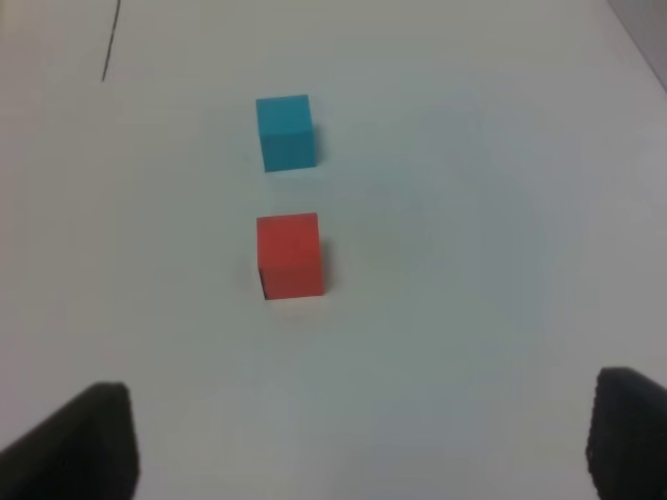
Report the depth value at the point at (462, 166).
48.6 centimeters
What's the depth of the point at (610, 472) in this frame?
11.2 centimeters
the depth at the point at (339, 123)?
52.5 centimeters
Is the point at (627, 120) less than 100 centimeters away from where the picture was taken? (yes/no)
yes
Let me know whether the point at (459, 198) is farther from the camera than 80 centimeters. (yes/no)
no
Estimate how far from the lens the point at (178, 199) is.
47.9 centimeters
